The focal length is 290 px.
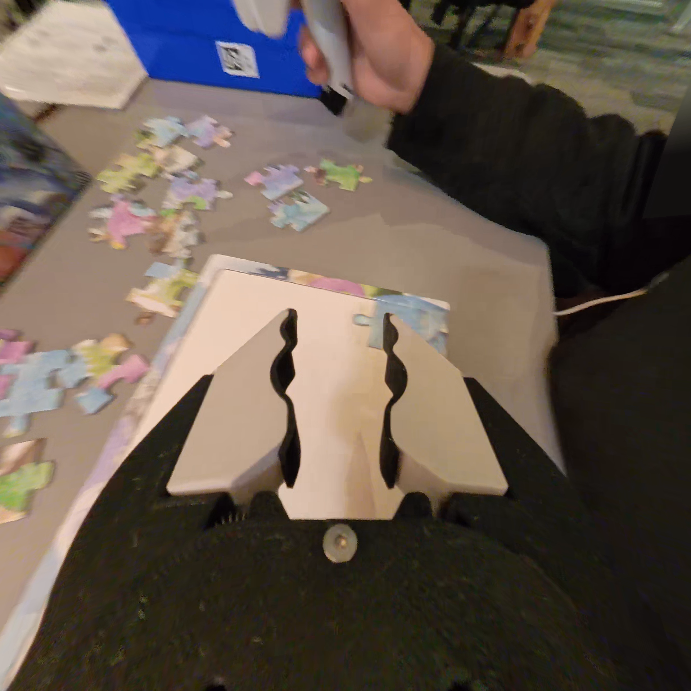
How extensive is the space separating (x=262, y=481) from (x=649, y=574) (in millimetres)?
205

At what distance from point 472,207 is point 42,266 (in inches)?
15.86

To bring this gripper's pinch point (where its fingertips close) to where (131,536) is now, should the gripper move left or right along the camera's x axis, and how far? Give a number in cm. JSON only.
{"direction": "left", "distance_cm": 4.0}

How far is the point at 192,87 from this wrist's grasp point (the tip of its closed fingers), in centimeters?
45.1

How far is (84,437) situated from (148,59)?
468 mm

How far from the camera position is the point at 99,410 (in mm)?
201

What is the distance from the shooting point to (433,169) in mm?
282

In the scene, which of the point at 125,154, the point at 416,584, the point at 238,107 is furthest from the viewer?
the point at 238,107

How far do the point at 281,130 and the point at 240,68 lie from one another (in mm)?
107

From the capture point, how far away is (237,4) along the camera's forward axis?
0.760ft

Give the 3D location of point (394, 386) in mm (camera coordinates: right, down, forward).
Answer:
(19, 15, 109)

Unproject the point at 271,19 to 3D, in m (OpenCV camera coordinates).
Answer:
(-0.054, -0.238, 0.212)

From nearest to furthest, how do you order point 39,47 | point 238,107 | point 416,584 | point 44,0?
point 416,584 < point 238,107 < point 39,47 < point 44,0

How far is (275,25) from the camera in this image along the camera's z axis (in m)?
0.21

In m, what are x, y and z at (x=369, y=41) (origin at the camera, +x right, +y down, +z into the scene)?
(0.019, -0.239, 0.228)

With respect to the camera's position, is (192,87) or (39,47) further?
(39,47)

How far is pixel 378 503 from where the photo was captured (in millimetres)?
184

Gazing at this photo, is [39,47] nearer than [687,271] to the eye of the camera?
No

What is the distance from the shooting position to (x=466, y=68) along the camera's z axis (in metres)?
0.24

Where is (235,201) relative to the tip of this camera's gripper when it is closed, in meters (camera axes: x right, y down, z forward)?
(-0.113, -0.133, 0.144)

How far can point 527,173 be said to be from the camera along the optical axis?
0.844 ft

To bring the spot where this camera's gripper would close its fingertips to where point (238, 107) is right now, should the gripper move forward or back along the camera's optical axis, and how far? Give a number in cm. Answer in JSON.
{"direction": "forward", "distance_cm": 21.8}

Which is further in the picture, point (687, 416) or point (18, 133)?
point (18, 133)

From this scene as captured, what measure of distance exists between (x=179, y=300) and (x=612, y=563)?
33.5 cm

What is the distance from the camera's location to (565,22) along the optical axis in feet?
7.84

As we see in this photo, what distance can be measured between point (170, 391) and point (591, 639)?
0.764ft

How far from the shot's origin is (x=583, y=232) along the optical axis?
0.27m
